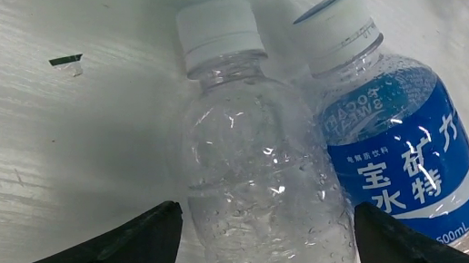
**Question:** If arms enter from the left and right edges of the photo and the nearer arm always does the grasp, should the right arm take the blue-labelled bottle at (399,147)?
**Answer:** Yes

**Question:** If the blue-labelled bottle at (399,147) were shoved to the left across the picture, would it head toward the edge or the middle?
**Answer:** The middle

**Question:** If each object's y is its pixel distance from the top edge of the image, which is farther from zero, the blue-labelled bottle at (399,147) or the white cap at (336,29)?
**Answer:** The blue-labelled bottle

